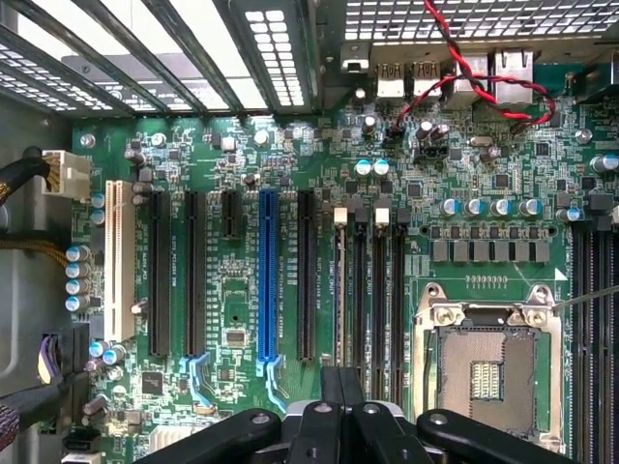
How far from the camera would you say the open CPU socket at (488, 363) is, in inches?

About 7.9 inches.

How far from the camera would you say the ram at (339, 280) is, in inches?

About 8.1 inches.

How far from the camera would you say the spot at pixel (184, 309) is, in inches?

About 8.2 inches.

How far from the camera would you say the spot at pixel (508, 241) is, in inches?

About 7.8 inches.

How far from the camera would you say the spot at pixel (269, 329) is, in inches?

About 7.9 inches.

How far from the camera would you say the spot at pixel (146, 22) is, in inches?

About 4.9 inches.

